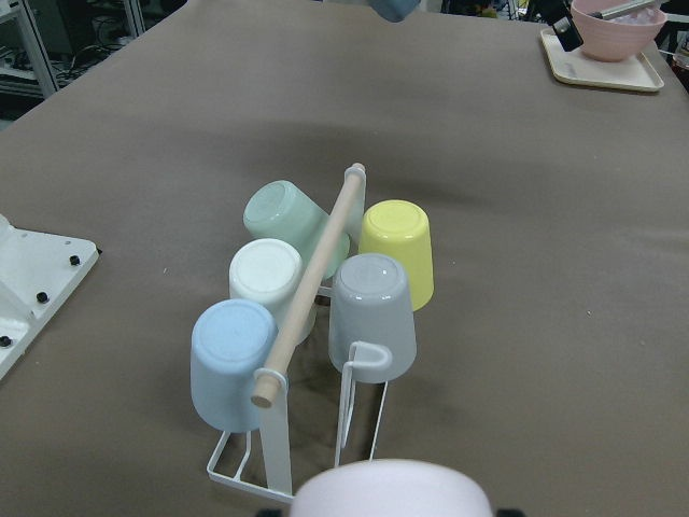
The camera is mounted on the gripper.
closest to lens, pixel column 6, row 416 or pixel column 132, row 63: pixel column 6, row 416
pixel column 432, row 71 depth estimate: 105.6 cm
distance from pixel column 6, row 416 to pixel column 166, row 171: 40.7 cm
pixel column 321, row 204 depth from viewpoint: 70.6 cm
